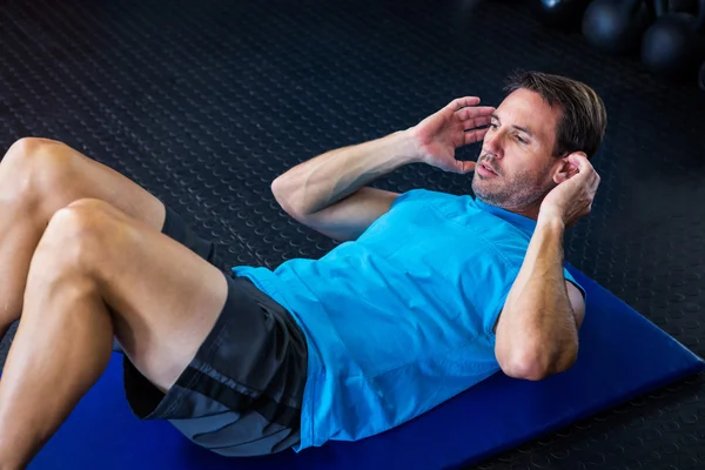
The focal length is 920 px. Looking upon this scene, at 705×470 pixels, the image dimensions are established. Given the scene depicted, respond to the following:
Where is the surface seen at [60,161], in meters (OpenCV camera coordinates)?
(-0.61, -0.15, 1.93)

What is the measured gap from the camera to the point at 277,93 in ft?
12.3

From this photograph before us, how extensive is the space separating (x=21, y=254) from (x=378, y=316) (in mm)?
756

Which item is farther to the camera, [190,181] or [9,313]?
[190,181]

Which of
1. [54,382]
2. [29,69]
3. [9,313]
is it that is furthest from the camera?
[29,69]

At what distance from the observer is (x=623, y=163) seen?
11.0ft

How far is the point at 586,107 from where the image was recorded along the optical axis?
226cm

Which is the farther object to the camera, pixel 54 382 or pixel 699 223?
pixel 699 223

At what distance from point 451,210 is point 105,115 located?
1845 mm

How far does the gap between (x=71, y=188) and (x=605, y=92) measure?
8.39ft

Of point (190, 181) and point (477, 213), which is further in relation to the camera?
point (190, 181)

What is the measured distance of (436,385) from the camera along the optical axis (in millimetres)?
2061

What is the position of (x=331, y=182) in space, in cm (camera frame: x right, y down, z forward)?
(-5, -14, 240)

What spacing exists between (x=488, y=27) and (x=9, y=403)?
130 inches

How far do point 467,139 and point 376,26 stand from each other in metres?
2.03

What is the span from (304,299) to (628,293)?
1165 mm

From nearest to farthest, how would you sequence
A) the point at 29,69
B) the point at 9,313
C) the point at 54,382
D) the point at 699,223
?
1. the point at 54,382
2. the point at 9,313
3. the point at 699,223
4. the point at 29,69

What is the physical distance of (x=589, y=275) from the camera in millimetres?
2801

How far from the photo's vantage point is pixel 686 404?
229cm

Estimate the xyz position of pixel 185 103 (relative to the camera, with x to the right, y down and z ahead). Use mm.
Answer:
(-668, -523, 3666)

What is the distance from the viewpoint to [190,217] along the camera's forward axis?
2.97 meters

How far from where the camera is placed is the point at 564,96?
2.26m

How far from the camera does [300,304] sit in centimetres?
200
